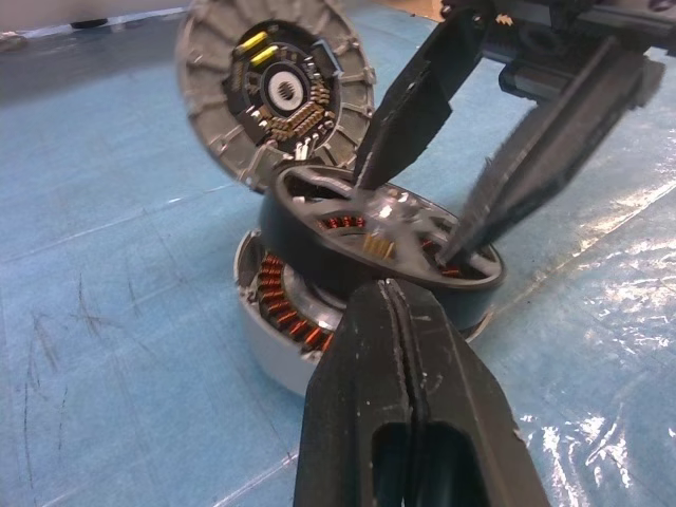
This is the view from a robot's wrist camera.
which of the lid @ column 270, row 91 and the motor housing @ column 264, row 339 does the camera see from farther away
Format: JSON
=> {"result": "lid"}
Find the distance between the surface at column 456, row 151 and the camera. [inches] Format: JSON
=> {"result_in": 11.2}
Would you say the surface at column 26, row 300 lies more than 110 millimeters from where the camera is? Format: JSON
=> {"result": true}
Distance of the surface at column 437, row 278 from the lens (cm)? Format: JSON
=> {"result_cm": 11.4}
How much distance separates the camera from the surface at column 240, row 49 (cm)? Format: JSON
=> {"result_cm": 16.8}
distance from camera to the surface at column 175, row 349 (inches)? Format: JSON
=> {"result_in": 6.9}
